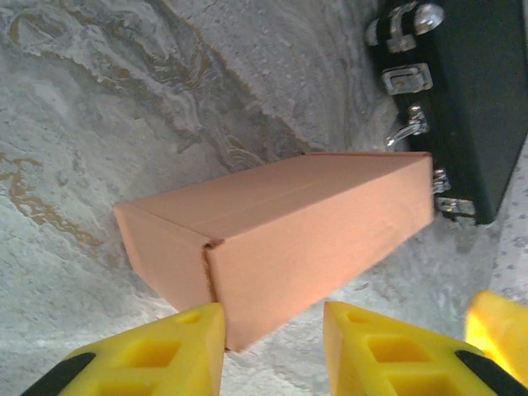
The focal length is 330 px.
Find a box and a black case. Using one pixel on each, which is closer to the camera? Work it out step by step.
Box: pixel (261, 241), depth ≈ 11.0 cm
Black case: pixel (450, 58), depth ≈ 26.8 cm
Depths: 11.0 < 26.8
Answer: box
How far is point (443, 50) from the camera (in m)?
0.260
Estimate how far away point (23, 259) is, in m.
0.152
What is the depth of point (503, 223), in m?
0.681
